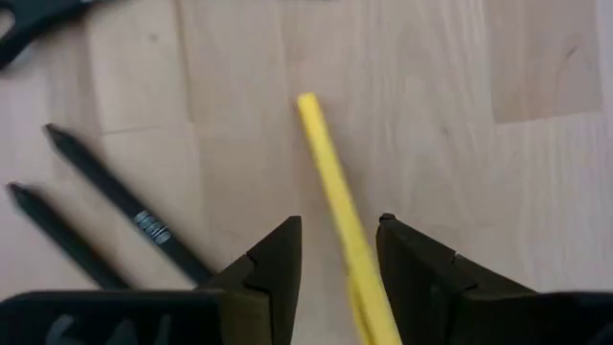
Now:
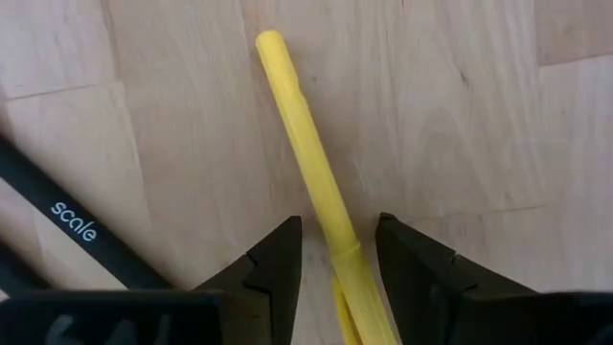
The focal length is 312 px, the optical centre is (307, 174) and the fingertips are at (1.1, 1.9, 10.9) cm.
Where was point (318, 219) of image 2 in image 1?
[338, 227]
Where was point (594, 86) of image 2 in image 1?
[536, 141]
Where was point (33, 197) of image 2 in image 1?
[117, 209]
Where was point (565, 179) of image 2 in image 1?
[518, 205]
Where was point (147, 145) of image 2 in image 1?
[209, 168]
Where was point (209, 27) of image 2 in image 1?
[262, 87]
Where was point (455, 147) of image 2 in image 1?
[438, 179]
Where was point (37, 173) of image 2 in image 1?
[123, 190]
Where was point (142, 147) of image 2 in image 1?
[204, 169]
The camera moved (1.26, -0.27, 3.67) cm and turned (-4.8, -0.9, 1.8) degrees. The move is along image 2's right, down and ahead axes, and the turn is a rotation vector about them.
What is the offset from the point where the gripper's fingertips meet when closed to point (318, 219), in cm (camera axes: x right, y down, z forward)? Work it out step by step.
In image 1: (338, 227)
Lens distortion: small
Corrected for the turn = (338, 227) rotated by (4.8, 0.9, -1.8) degrees = (344, 199)
Disparity in x = 344 - 318 = 26 px
Pixels from centre = 344 - 307 = 37 px
Depth = (focal length * move right - pixels from centre * move ahead) / disparity = (312 * 1.26 - 37 * 3.67) / 26 = (393.12 - 135.79) / 26 = 257.33 / 26 = 9.9 cm
Right of the camera = (x - centre x) * depth / focal length = (318 - 307) * 9.9 / 312 = 0.3 cm
Down from the camera = (y - centre y) * depth / focal length = (219 - 174) * 9.9 / 312 = 1.4 cm
From the fingertips = (right, down, depth) - fingertips = (0.3, 1.4, 9.9) - (1.1, 1.9, 10.9) = (-0.8, -0.5, -1.0) cm
Between the fingers? yes
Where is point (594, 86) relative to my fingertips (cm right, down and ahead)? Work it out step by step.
In image 1: (536, 141)
Lens distortion: small
Corrected for the turn = (536, 141) rotated by (4.8, 0.9, -1.8) degrees = (545, 106)
Disparity in x = 545 - 594 = -49 px
Pixels from centre = 545 - 307 = 238 px
Depth = (focal length * move right - pixels from centre * move ahead) / disparity = (312 * 1.26 - 238 * 3.67) / (-49) = (393.12 - 873.46) / (-49) = -480.34 / (-49) = 9.8 cm
Right of the camera = (x - centre x) * depth / focal length = (594 - 307) * 9.8 / 312 = 9.0 cm
Down from the camera = (y - centre y) * depth / focal length = (86 - 174) * 9.8 / 312 = -2.8 cm
From the fingertips = (right, down, depth) - fingertips = (9.0, -2.8, 9.8) - (1.1, 1.9, 10.9) = (7.9, -4.7, -1.1) cm
Between the fingers? no
